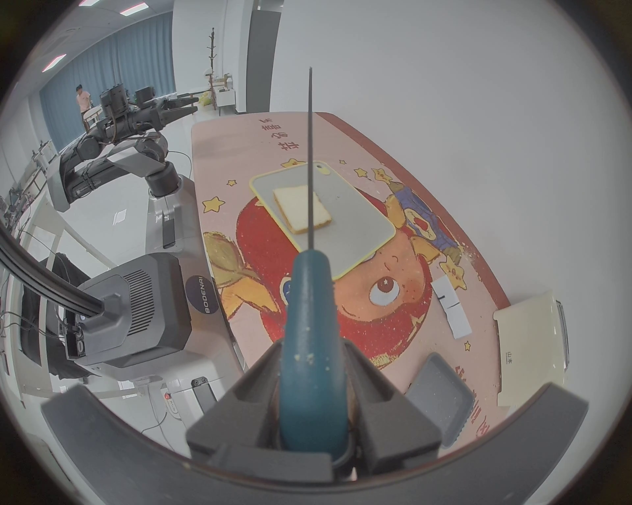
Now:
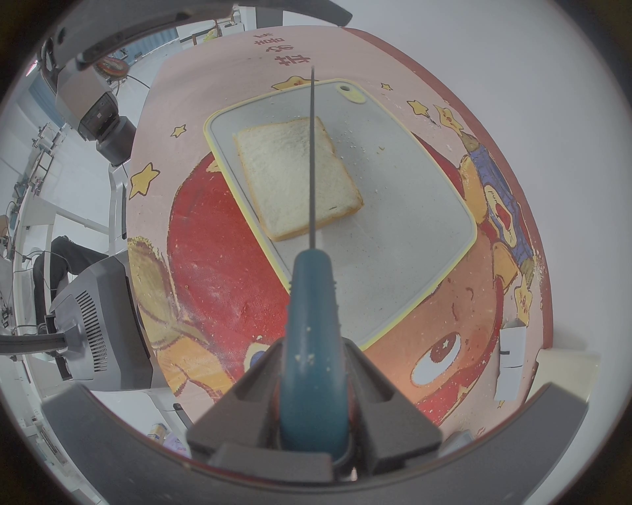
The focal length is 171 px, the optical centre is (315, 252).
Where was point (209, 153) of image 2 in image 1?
[255, 197]
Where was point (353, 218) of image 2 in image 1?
[326, 226]
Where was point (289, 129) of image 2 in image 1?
[295, 189]
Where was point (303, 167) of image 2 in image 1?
[304, 205]
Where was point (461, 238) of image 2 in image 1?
[385, 233]
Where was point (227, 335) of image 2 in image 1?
[271, 273]
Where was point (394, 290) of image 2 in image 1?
[348, 254]
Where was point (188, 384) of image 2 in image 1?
[242, 305]
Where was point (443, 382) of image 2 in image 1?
[394, 308]
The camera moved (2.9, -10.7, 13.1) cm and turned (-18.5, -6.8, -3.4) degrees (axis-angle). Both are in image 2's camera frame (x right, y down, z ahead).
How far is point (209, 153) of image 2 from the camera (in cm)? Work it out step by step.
Match in image 1: (255, 197)
Lens distortion: too large to triangulate
Estimated depth ~ 12.8 cm
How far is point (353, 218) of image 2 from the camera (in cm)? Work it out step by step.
Match in image 1: (326, 226)
Lens distortion: small
Without the rotation = (326, 226) rotated by (18.5, 6.8, 3.4) degrees = (353, 165)
Disparity in y = 165 - 218 = -53 px
Pixels from centre = 165 - 252 = -87 px
Depth = (focal length * move down - pixels from centre * move ahead) / disparity = (171 * (-10.7) - (-87) * 13.1) / (-53) = (-1829.7 - (-1139.7)) / (-53) = -690 / (-53) = 13.0 cm
